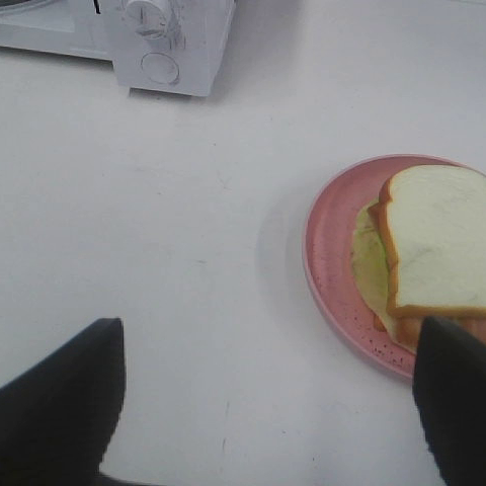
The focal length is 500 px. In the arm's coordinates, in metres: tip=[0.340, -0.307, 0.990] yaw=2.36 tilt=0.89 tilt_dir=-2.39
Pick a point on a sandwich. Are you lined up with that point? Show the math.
Sandwich: pixel (437, 252)
Where the gripper would land if lowered vertically: (240, 462)
Gap right in the image: about 0.144 m
Gap up in the image: about 0.142 m
Image right, in the arm's axes = (cos(yaw), sin(yaw)) = (cos(2.36), sin(2.36)) = (-0.710, 0.704)
Image up, in the arm's axes = (-sin(yaw), cos(yaw)) = (-0.704, -0.710)
Move = gap right * image right + gap up * image up = 0.144 * (-0.710, 0.704) + 0.142 * (-0.704, -0.710) = (-0.202, 0.001) m
New position = tip + move = (0.340, -0.307) + (-0.202, 0.001) = (0.138, -0.306) m
Length of the move = sqrt((-0.202)^2 + 0.001^2) = 0.202 m
Lined up (within 0.02 m)? 0.202 >= 0.02, so no
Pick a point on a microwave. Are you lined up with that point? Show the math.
Microwave: pixel (163, 45)
Where the gripper would land if lowered vertically: (240, 462)
Gap right in the image: about -0.080 m
Gap up in the image: about 0.336 m
Image right, in the arm's axes = (cos(yaw), sin(yaw)) = (cos(2.36), sin(2.36)) = (-0.710, 0.704)
Image up, in the arm's axes = (-sin(yaw), cos(yaw)) = (-0.704, -0.710)
Move = gap right * image right + gap up * image up = -0.080 * (-0.710, 0.704) + 0.336 * (-0.704, -0.710) = (-0.180, -0.295) m
New position = tip + move = (0.340, -0.307) + (-0.180, -0.295) = (0.160, -0.602) m
Length of the move = sqrt((-0.180)^2 + (-0.295)^2) = 0.346 m
Lined up (within 0.02 m)? 0.346 >= 0.02, so no
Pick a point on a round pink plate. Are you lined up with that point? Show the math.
Round pink plate: pixel (356, 186)
Where the gripper would land if lowered vertically: (240, 462)
Gap right in the image: about 0.098 m
Gap up in the image: about 0.225 m
Image right, in the arm's axes = (cos(yaw), sin(yaw)) = (cos(2.36), sin(2.36)) = (-0.710, 0.704)
Image up, in the arm's axes = (-sin(yaw), cos(yaw)) = (-0.704, -0.710)
Move = gap right * image right + gap up * image up = 0.098 * (-0.710, 0.704) + 0.225 * (-0.704, -0.710) = (-0.228, -0.091) m
New position = tip + move = (0.340, -0.307) + (-0.228, -0.091) = (0.112, -0.398) m
Length of the move = sqrt((-0.228)^2 + (-0.091)^2) = 0.245 m
Lined up (within 0.02 m)? 0.245 >= 0.02, so no
